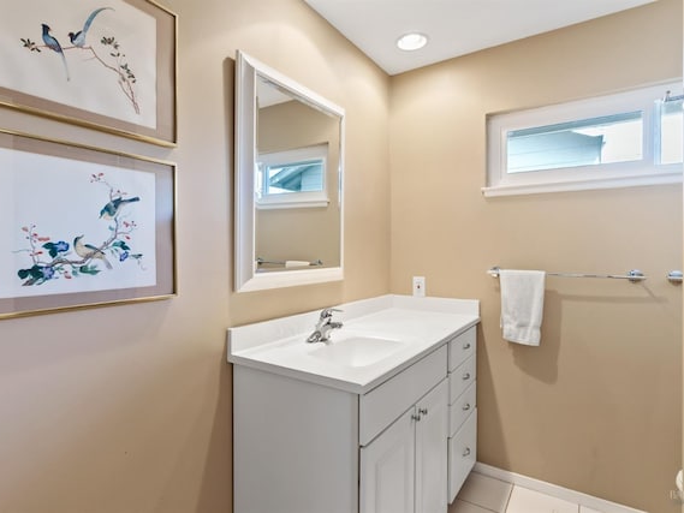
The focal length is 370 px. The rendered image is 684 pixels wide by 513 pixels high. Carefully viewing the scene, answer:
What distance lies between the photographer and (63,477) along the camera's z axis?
0.91 m

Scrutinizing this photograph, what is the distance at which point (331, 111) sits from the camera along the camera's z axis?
6.05 feet

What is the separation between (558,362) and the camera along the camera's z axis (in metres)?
1.96

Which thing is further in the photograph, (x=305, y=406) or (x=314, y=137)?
(x=314, y=137)

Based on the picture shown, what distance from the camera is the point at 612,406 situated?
6.06 feet

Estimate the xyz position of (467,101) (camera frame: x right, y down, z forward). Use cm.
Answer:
(71, -89, 218)

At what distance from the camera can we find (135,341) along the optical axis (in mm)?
1056

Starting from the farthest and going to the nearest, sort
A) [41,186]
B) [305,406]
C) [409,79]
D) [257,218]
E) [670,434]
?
[409,79]
[670,434]
[257,218]
[305,406]
[41,186]

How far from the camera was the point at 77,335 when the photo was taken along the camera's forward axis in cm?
93

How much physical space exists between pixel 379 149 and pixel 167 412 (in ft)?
5.97

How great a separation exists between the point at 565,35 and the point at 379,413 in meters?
2.05

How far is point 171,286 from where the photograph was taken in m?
1.14

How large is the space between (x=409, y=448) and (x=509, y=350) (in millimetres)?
991

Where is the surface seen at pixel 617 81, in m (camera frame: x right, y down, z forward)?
(1.30, -0.83, 1.83)

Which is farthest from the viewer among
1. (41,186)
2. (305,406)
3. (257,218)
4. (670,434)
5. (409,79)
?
(409,79)

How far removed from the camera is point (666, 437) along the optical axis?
174 cm

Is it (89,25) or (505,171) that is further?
(505,171)

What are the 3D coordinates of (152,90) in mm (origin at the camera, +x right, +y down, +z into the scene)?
(-563, -491, 1086)

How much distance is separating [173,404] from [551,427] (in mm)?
1847

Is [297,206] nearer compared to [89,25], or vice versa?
[89,25]

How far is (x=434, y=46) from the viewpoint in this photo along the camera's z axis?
2.09m

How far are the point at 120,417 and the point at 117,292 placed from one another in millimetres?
351

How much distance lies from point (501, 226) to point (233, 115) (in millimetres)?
1510
